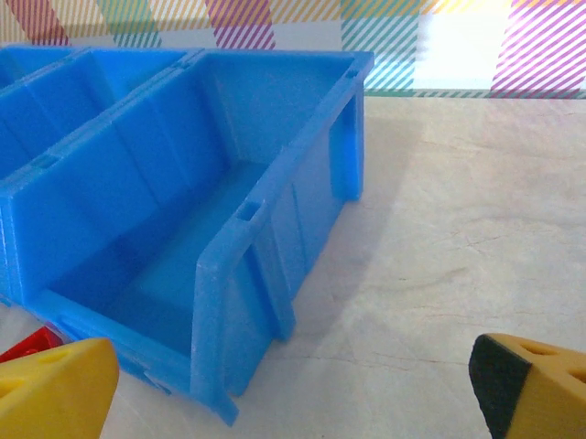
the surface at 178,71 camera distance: 28.4 cm.
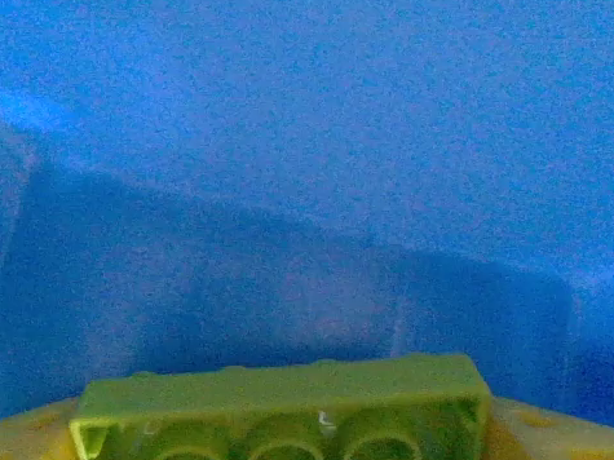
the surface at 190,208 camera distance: 11.1 cm.
